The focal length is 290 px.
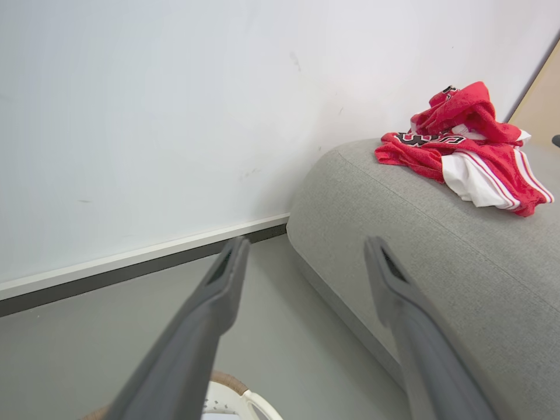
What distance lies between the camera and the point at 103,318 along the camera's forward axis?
0.506 metres

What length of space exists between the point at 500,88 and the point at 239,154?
1.226 metres

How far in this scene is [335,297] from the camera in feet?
1.772

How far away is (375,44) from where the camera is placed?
0.610 m

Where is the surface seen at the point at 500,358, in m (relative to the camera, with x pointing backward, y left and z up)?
(-0.318, -0.272, -0.183)

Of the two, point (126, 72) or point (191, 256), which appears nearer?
point (126, 72)

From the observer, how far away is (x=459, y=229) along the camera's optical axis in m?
0.376

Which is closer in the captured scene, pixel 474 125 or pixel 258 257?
pixel 474 125

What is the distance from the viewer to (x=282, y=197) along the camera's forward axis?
728 mm

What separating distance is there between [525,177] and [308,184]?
1.149 feet

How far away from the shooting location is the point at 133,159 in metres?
0.461

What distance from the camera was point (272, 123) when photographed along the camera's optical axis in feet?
1.884

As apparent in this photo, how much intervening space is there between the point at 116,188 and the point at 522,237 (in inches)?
23.94

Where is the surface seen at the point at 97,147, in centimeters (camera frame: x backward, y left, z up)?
(-42.1, 26.1, 9.0)

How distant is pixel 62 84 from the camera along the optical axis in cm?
35.8

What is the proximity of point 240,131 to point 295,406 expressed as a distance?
49.1 centimetres

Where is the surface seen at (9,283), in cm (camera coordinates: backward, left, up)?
(-45.0, 42.7, -11.5)

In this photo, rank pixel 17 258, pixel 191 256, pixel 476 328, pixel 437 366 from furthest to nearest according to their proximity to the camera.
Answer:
pixel 191 256 → pixel 17 258 → pixel 476 328 → pixel 437 366

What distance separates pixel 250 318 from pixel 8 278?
1.316ft

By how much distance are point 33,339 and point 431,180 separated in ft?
2.255

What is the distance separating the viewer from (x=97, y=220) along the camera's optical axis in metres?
0.482

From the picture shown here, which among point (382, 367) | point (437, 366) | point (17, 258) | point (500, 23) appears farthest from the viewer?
point (500, 23)

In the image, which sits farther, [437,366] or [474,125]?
[474,125]
